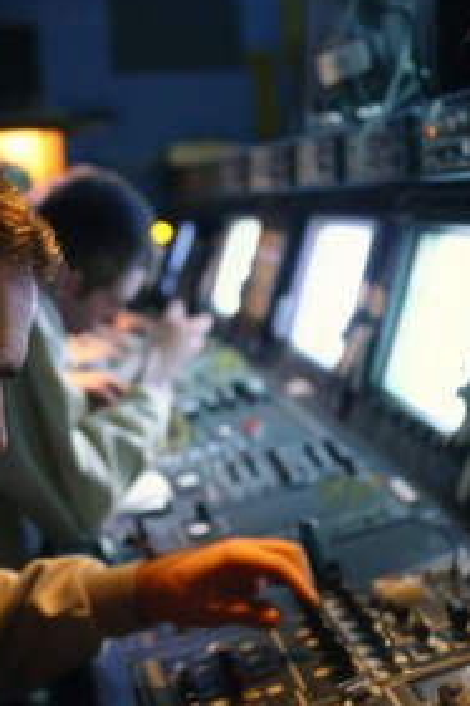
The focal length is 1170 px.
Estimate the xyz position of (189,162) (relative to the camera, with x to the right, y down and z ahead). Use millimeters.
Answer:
(-245, -1022, 6411)

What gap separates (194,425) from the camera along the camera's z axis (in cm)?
291

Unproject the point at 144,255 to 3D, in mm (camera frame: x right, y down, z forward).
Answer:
(-256, -274, 3331)

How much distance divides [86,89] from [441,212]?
5.35 m

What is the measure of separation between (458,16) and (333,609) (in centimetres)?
121

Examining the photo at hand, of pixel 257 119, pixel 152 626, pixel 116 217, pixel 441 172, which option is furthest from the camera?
pixel 257 119

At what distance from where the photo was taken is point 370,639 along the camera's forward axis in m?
1.44

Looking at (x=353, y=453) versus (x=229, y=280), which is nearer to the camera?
(x=353, y=453)

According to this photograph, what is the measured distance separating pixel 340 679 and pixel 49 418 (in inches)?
40.7

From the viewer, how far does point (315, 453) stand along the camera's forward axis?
2296 mm

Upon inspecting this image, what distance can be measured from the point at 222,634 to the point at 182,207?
508 cm

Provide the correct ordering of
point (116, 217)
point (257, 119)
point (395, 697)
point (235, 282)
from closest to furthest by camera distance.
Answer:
point (395, 697) → point (116, 217) → point (235, 282) → point (257, 119)

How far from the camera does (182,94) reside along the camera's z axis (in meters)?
7.30

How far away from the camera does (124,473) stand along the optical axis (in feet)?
7.76

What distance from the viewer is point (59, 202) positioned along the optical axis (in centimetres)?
323

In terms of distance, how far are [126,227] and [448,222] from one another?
4.03 feet

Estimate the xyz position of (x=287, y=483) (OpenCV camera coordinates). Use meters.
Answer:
(0.10, 0.24, 2.18)

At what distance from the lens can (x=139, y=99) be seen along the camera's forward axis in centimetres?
728

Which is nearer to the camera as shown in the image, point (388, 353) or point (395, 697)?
point (395, 697)

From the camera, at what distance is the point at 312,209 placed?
135 inches

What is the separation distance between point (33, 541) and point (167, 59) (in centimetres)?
536

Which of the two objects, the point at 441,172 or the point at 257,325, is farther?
the point at 257,325

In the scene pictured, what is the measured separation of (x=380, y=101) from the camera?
2.74 m
